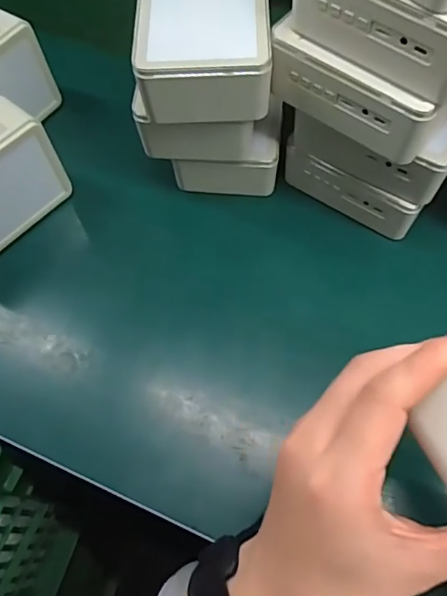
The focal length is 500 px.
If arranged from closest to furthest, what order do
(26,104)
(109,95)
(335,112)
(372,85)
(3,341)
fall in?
(372,85), (335,112), (3,341), (26,104), (109,95)

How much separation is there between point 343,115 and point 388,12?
82 mm

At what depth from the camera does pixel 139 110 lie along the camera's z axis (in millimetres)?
422

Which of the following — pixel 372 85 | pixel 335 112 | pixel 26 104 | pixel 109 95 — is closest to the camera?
pixel 372 85

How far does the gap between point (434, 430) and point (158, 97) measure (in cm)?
32.2

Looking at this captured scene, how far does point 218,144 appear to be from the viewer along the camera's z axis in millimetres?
450

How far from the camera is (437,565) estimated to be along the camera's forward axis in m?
0.19

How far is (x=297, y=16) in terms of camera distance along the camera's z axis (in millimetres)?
368

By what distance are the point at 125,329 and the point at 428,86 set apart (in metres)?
0.35

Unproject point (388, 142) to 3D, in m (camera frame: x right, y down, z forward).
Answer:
(0.125, -0.118, 0.380)

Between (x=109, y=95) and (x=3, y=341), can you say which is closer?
(x=3, y=341)

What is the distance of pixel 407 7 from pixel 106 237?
341mm

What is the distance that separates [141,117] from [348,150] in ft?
0.60

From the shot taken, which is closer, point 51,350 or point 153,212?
point 51,350

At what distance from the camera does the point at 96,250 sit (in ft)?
1.72

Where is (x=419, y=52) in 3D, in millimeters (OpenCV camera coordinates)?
(127, -159, 324)

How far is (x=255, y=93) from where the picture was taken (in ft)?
1.29

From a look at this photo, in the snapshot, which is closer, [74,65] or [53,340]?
[53,340]

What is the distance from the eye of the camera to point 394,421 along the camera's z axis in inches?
7.26

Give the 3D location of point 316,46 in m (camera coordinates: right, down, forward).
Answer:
(0.069, -0.186, 0.371)

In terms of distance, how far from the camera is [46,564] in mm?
672

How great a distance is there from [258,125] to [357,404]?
360mm

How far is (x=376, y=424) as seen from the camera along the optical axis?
183 mm
